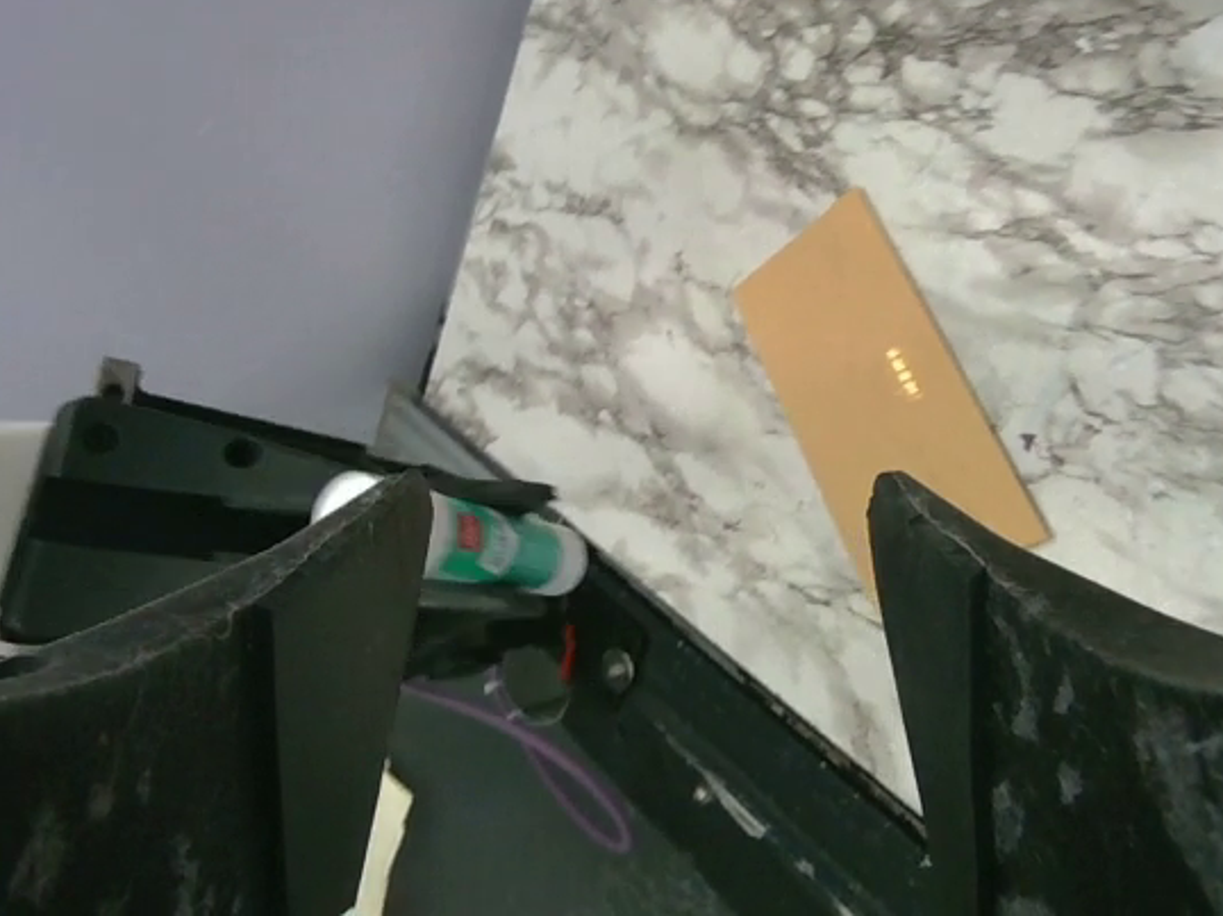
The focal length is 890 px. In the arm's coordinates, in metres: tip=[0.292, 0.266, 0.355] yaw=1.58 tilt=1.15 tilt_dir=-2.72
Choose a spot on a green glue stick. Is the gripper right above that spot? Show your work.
Green glue stick: at (476, 542)
Spot straight below the gripper: (1181, 478)
Offset right in the image ~ -0.071 m
Offset up in the image ~ -0.010 m
Image right, in the arm's axes = (cos(yaw), sin(yaw)) = (cos(1.58), sin(1.58)) = (-0.009, 1.000)
Image up, in the arm's axes = (-sin(yaw), cos(yaw)) = (-1.000, -0.009)
Move = offset right * image right + offset up * image up = -0.071 * (-0.009, 1.000) + (-0.010) * (-1.000, -0.009) = (0.011, -0.071) m
New position = tip + move = (0.292, 0.266) + (0.011, -0.071) = (0.303, 0.195) m
Length of the move = sqrt(0.011**2 + (-0.071)**2) = 0.072 m
Lined up (within 0.02 m)? 0.072 >= 0.02, so no
